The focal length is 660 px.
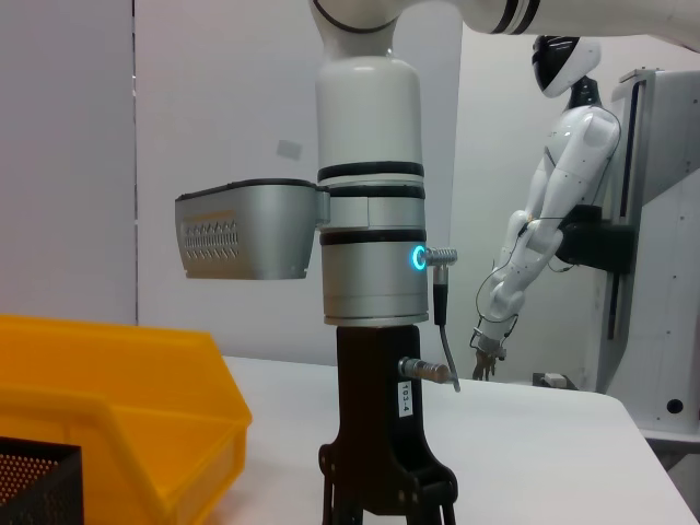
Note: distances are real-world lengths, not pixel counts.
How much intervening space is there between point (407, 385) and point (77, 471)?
163 millimetres

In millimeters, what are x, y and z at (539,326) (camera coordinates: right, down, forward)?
(720, 222, 2451)

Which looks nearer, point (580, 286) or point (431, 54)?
point (431, 54)

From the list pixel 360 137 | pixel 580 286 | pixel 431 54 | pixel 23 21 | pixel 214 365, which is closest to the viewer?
pixel 360 137

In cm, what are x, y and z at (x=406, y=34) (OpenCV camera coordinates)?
(7.3, -26.7, 77.1)

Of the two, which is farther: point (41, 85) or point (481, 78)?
point (481, 78)

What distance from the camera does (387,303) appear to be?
1.093ft

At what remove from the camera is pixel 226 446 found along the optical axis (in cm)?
45.0

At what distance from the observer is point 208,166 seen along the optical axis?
837 mm

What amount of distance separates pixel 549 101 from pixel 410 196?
7.608ft

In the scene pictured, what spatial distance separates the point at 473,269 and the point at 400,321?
2334mm

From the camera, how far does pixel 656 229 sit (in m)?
1.86

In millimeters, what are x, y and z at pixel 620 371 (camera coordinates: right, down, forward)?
(806, 307, 1952)

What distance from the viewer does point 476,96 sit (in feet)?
8.25

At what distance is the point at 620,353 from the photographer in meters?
1.95

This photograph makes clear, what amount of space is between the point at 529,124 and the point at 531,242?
0.83 metres

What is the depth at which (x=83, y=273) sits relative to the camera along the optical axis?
761 mm

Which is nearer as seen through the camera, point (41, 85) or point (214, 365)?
point (214, 365)

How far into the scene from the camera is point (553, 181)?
1857 millimetres

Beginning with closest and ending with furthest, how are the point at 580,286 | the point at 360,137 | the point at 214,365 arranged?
the point at 360,137 < the point at 214,365 < the point at 580,286

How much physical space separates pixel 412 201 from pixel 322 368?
492 mm

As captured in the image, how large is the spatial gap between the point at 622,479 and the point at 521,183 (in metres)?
2.09

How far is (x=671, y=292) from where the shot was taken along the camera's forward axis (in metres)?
1.88
